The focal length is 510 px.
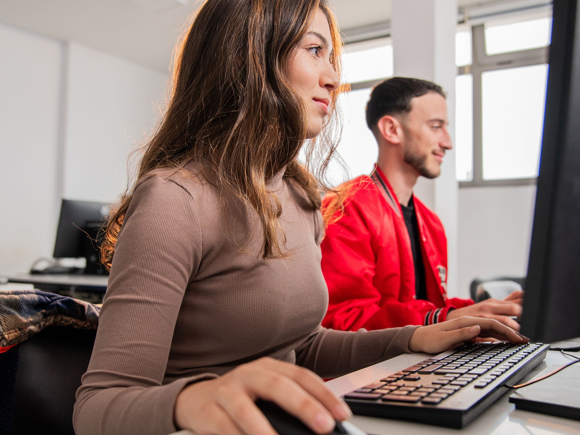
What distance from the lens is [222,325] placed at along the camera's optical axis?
2.33ft

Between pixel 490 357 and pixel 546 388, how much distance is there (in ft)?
0.45

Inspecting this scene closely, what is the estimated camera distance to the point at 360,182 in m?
1.31

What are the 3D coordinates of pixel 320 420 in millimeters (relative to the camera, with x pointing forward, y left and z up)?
(350, -21, -140)

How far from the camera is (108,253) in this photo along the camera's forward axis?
3.06 feet

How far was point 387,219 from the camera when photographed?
165 centimetres

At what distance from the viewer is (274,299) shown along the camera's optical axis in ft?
2.44

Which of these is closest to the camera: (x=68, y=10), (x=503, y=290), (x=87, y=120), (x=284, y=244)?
(x=284, y=244)

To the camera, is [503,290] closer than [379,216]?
No

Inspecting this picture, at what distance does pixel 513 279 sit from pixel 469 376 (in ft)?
6.67

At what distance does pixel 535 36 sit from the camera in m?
4.45

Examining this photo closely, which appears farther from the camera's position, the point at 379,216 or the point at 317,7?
the point at 379,216

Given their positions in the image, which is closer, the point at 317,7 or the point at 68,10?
the point at 317,7

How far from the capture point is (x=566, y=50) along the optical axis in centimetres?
40

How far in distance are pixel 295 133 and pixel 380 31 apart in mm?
4342

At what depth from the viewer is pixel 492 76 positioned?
4.54 m

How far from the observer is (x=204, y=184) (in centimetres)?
74

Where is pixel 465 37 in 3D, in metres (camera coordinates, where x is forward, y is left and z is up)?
(4.64, -1.59, 1.63)

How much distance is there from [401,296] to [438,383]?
1104mm

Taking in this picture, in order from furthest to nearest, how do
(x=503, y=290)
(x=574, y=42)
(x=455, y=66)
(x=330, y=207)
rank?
(x=455, y=66) → (x=503, y=290) → (x=330, y=207) → (x=574, y=42)

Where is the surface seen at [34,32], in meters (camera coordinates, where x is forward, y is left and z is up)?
(4.85, 2.46, 1.78)

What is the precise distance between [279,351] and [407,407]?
0.39 meters

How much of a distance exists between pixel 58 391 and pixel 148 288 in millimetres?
240
